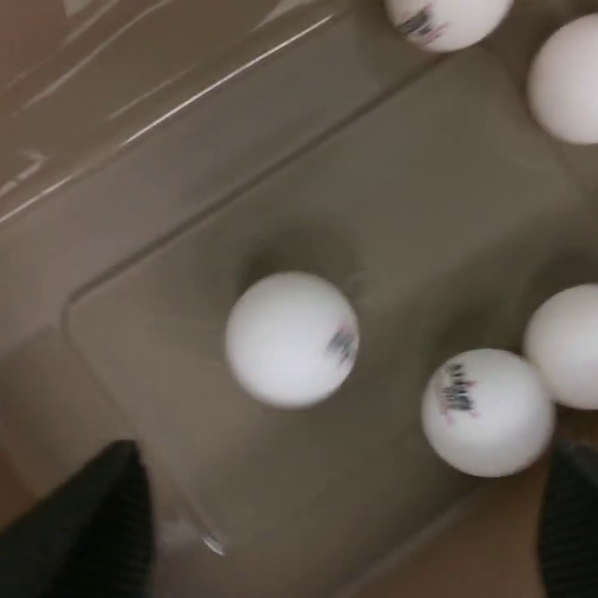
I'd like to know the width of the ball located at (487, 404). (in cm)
4.1 cm
